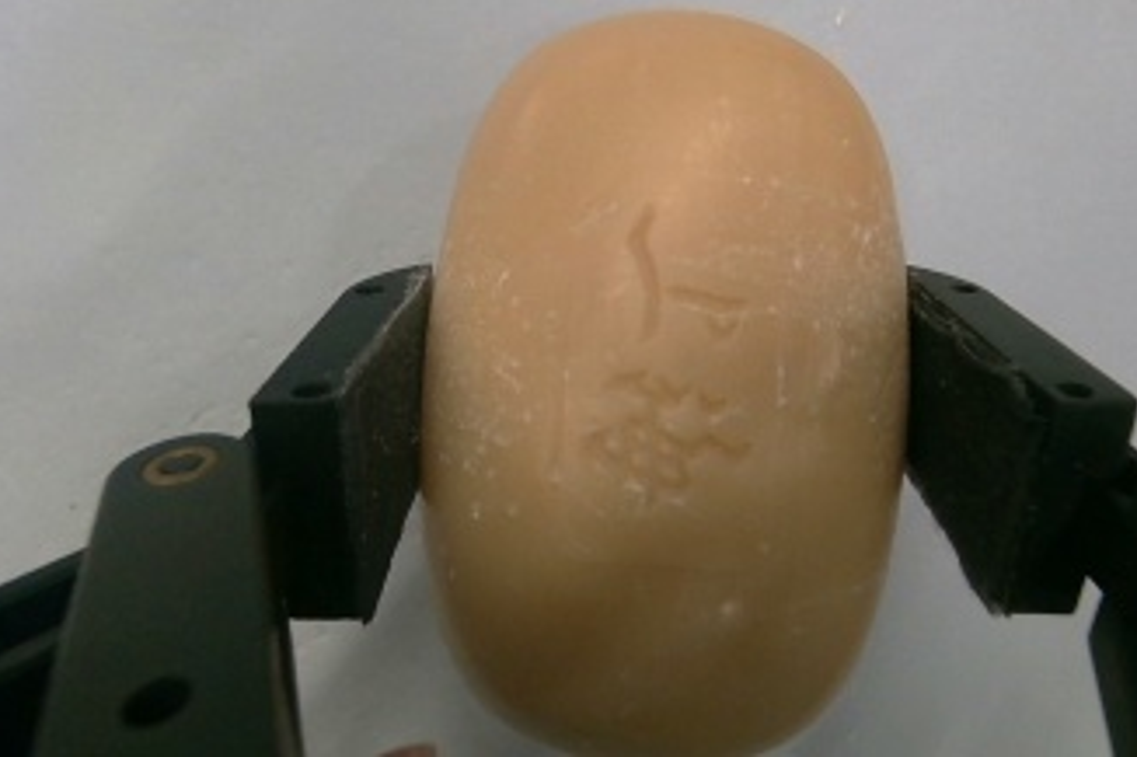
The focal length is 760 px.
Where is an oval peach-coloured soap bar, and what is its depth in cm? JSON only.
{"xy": [667, 347], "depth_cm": 7.5}
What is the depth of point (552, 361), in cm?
7.6
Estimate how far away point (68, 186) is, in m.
0.12
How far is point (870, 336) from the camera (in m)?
0.08
